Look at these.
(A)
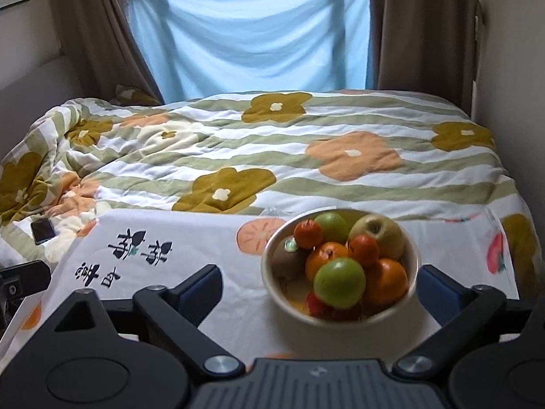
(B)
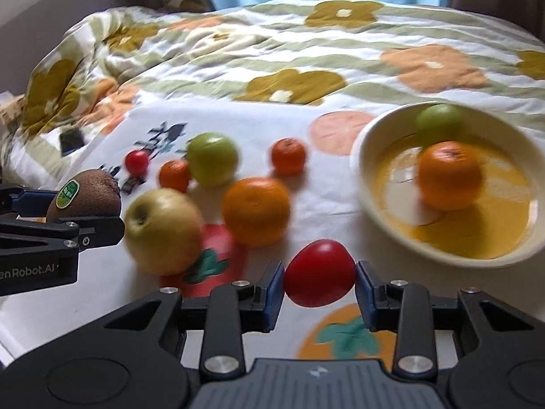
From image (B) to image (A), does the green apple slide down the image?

yes

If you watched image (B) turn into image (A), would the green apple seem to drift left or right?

right

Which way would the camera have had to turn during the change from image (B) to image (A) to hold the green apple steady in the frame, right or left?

right

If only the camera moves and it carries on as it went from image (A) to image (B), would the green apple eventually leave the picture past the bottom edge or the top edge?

the top edge

